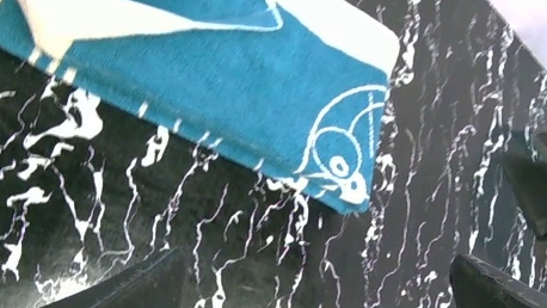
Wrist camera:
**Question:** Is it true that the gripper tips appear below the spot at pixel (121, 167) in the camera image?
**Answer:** yep

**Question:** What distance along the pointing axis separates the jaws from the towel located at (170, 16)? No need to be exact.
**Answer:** 222 millimetres

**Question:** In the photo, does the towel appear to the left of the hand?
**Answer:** yep

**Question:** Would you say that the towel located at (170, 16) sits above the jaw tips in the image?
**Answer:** yep

